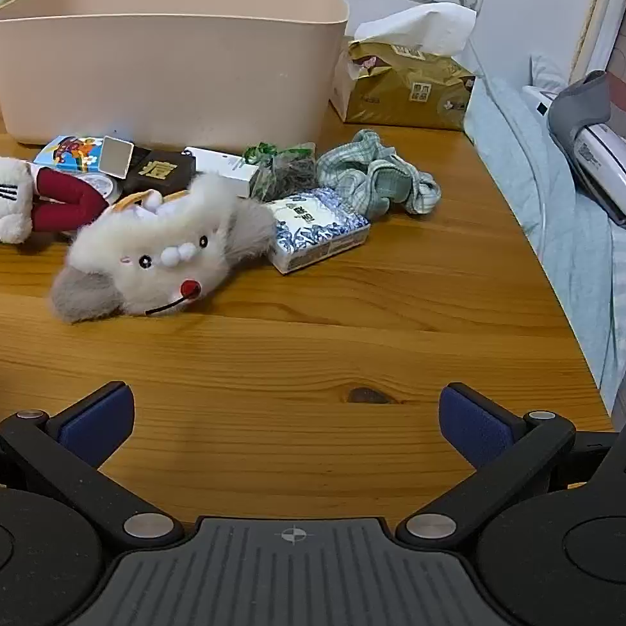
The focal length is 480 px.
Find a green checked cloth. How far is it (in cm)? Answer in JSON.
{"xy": [352, 176], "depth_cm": 31.4}
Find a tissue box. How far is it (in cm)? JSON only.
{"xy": [384, 83], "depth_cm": 41.0}
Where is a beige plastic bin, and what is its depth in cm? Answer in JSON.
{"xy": [156, 60], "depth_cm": 30.1}
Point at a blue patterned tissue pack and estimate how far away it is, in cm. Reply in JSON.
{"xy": [316, 225], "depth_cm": 27.8}
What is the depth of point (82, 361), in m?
0.215
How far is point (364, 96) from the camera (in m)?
0.417
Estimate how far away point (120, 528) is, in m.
0.056
